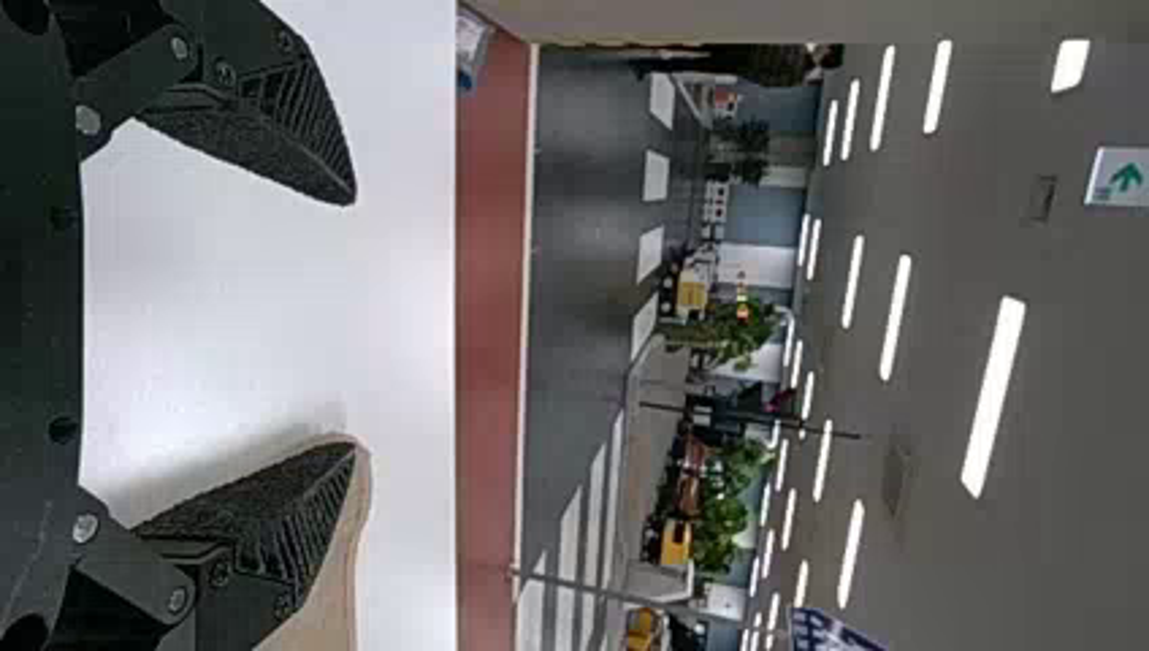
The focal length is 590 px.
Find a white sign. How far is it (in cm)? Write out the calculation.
Pixel: (1117, 183)
Endpoints: (1116, 147), (1116, 204)
Span in pixels = 204 - 147 = 57 px
Actual span ≈ 22.5 cm
Distance = focal length * actual span / span in pixels = 590 * 22.5 / 57 = 232.9 cm
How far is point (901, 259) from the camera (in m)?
6.05
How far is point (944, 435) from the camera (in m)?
4.34
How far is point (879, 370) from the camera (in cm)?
631.5
